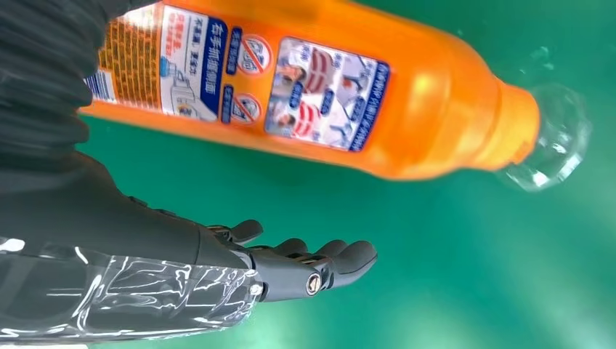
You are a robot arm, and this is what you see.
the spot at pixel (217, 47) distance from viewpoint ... 14.1 cm
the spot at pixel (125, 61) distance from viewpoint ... 14.4 cm
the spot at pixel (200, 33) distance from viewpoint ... 13.9 cm
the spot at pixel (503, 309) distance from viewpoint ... 25.2 cm
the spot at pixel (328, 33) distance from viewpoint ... 14.0 cm
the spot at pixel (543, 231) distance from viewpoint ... 23.6 cm
